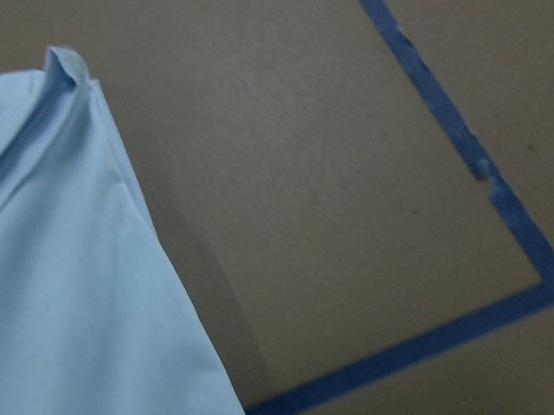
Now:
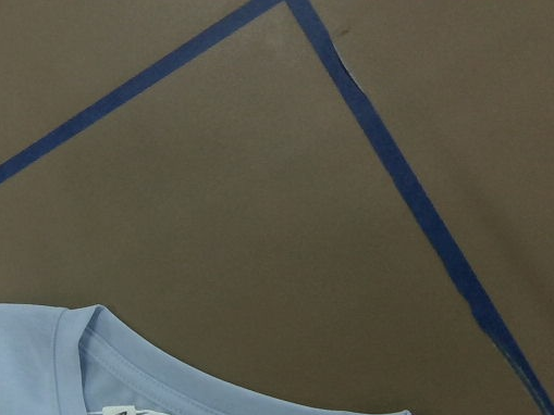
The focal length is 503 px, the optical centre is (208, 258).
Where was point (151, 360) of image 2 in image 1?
out of view
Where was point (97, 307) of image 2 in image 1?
out of view
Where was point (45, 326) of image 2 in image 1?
out of view
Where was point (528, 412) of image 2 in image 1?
out of view
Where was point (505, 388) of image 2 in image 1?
out of view
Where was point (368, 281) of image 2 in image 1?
out of view
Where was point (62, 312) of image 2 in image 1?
out of view
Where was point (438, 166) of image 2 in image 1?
out of view
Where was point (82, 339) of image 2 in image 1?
out of view
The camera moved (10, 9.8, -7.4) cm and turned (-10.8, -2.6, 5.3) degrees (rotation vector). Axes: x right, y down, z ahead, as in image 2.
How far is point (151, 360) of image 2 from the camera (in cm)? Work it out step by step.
In image 1: out of view, so can't triangulate
Depth ≈ 26.1 cm
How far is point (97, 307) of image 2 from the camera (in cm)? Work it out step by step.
In image 1: out of view, so can't triangulate
Depth ≈ 27.0 cm
